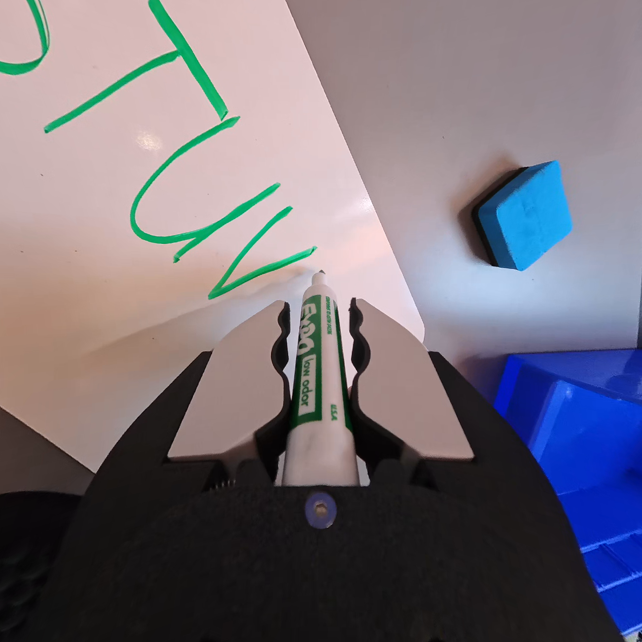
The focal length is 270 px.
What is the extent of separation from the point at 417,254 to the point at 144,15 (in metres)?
0.173

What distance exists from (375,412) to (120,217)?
14.7 cm

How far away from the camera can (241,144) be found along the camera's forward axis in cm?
13.5

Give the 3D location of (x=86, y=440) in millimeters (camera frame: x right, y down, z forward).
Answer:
(-138, 71, 159)

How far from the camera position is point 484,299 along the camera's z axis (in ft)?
0.672

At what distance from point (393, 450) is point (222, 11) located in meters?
0.185

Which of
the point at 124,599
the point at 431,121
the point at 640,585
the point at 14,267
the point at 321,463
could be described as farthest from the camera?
the point at 640,585

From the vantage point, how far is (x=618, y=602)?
231 mm

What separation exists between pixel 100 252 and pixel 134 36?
9.3 cm

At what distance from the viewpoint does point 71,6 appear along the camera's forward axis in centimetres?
10.7

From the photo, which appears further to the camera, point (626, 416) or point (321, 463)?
point (626, 416)

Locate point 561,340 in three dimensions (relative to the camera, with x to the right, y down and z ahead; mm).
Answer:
(215, 18, 241)

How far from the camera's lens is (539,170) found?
0.531 feet

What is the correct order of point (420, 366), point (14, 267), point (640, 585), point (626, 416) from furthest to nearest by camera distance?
point (626, 416) → point (640, 585) → point (14, 267) → point (420, 366)

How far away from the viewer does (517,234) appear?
17.0 cm

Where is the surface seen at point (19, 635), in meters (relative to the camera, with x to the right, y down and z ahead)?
(-0.187, 0.196, 0.167)

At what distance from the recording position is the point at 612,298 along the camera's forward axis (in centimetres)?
24.1

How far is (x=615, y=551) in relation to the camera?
26.7cm

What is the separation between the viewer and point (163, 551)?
44 mm

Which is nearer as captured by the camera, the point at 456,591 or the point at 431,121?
the point at 456,591

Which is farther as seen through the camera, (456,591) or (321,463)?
(321,463)

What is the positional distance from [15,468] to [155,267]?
0.143 meters

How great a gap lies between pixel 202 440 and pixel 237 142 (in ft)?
0.449
